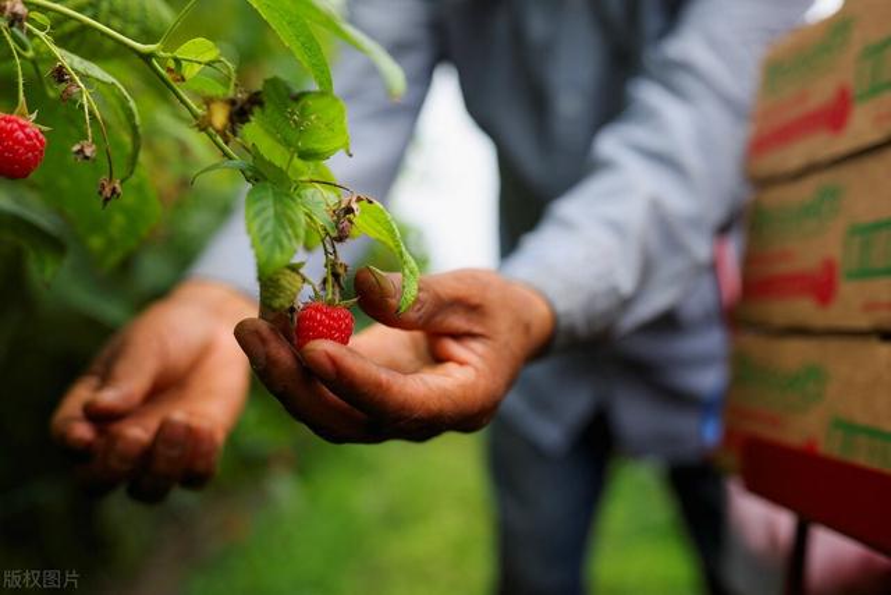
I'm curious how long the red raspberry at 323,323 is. 2.2 centimeters.
